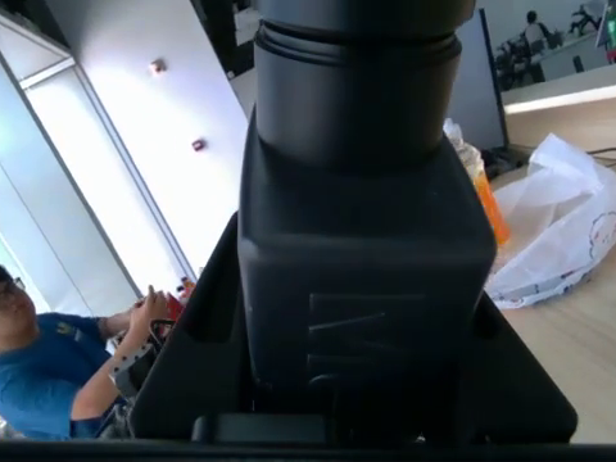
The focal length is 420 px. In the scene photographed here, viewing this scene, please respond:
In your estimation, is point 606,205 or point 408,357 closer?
point 408,357

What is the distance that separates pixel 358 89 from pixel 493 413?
0.180ft

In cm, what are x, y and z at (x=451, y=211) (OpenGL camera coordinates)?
(2.1, 0.3, -6.3)

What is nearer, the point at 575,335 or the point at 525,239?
the point at 575,335

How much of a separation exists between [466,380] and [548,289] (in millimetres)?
467

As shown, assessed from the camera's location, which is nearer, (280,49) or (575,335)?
(280,49)

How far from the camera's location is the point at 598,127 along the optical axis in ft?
2.441

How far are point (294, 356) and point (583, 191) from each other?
0.634 m

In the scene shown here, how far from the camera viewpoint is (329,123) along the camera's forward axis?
6.3cm

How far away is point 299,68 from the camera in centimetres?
6.0

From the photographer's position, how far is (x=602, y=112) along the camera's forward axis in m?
0.718

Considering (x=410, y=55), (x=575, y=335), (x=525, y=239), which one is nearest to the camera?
(x=410, y=55)

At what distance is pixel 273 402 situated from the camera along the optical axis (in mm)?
78

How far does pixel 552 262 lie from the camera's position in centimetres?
47.9

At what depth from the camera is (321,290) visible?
2.38 inches

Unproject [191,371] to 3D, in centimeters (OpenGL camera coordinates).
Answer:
(-2.0, -2.4, -7.1)

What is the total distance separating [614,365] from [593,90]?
17.48 inches

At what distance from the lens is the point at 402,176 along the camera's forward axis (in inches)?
2.67

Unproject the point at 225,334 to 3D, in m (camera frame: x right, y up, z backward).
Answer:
(-0.016, -0.020, -0.080)

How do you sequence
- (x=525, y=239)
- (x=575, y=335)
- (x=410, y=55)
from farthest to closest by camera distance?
(x=525, y=239) > (x=575, y=335) > (x=410, y=55)

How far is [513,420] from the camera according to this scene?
6.7 cm

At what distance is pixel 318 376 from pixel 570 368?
39.5 centimetres

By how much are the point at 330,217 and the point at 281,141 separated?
0.65 inches
